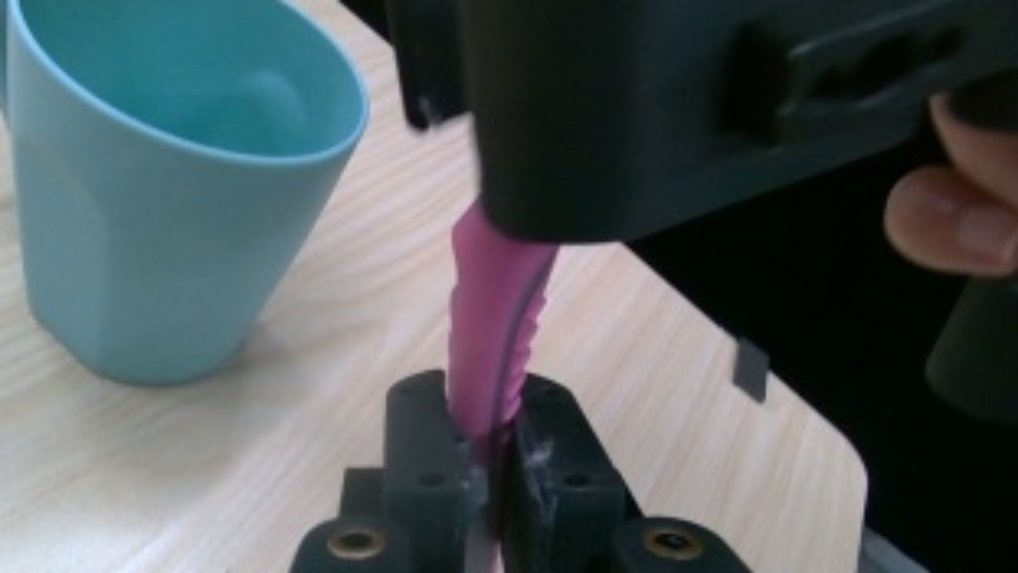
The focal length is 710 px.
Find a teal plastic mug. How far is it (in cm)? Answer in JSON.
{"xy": [181, 96], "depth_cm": 22.3}
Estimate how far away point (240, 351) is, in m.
0.255
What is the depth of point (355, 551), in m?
0.071
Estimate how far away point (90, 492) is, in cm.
20.3
